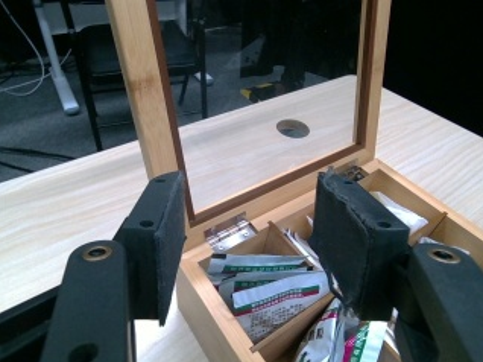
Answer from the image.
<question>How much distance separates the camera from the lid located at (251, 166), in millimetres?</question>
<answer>It's 259 millimetres away.</answer>
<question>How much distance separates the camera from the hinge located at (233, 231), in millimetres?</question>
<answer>It's 253 millimetres away.</answer>
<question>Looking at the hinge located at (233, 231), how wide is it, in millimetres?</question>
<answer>The hinge located at (233, 231): about 18 millimetres.</answer>
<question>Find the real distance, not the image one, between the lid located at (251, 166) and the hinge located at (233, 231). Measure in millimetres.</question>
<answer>That's roughly 53 millimetres.</answer>
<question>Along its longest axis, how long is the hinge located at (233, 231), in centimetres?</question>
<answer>Around 3.7 centimetres long.</answer>
